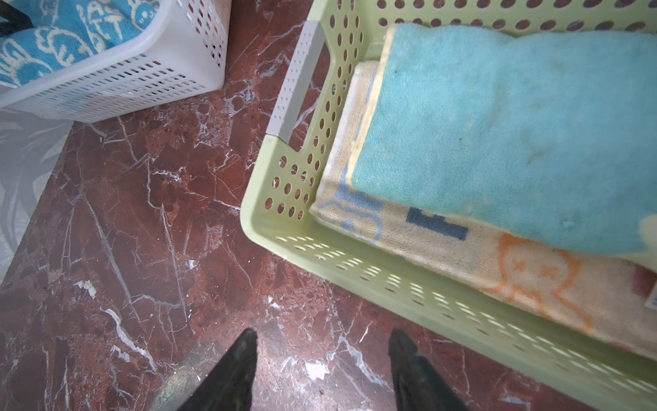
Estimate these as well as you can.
Input: Please find the distance between the blue towel seen at x=510, y=137 and the gripper's fingertips.
Output: 0.167 m
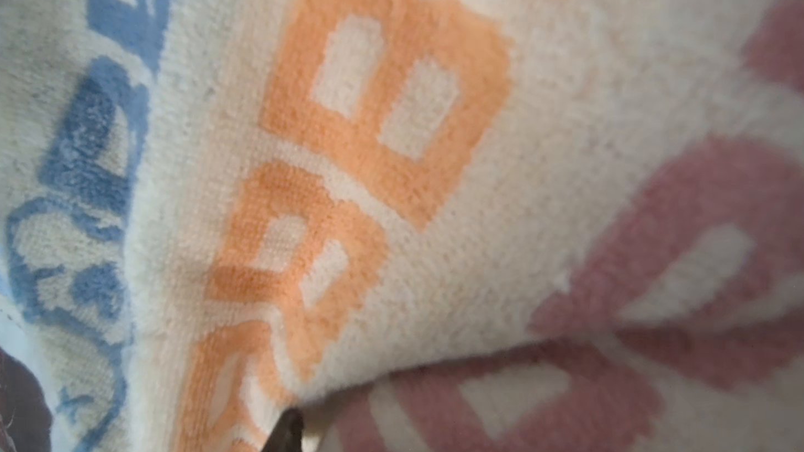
Input: Please find the distance between the cloth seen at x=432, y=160 and the gripper's fingertips.
Output: 0.069 m
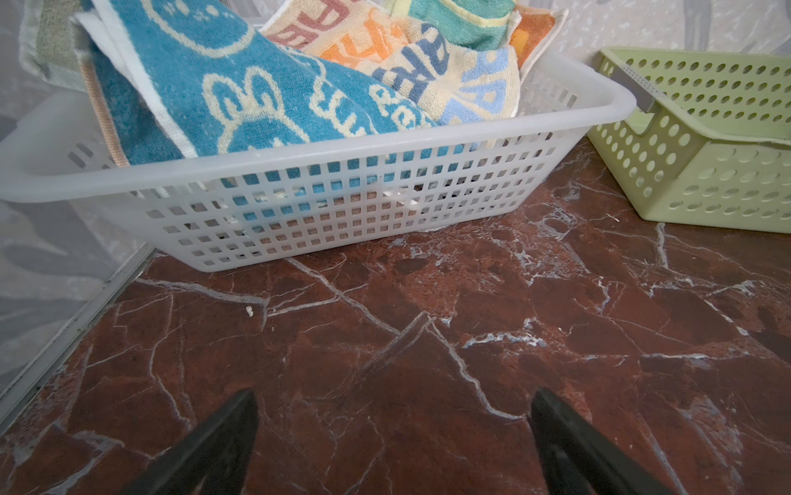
Input: Please find the distance between the blue bunny towel seen at x=232, y=91 and the gripper's fingertips.
Output: 0.158 m
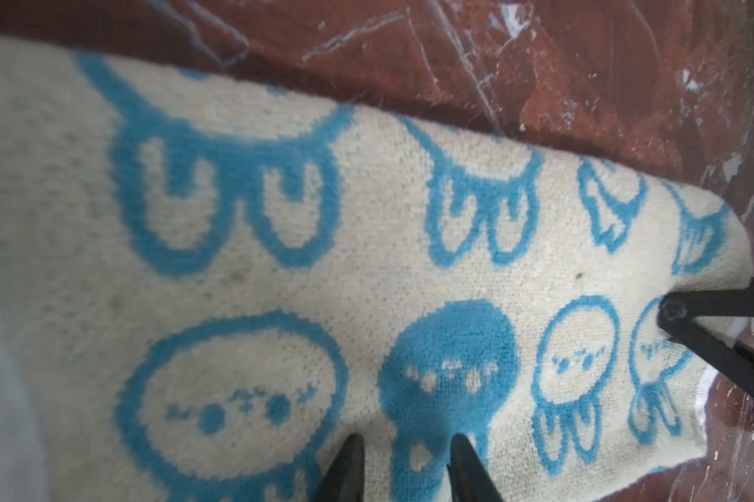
Input: Please find the distance between the towel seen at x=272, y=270 and the gripper's fingertips.
Output: 0.064 m
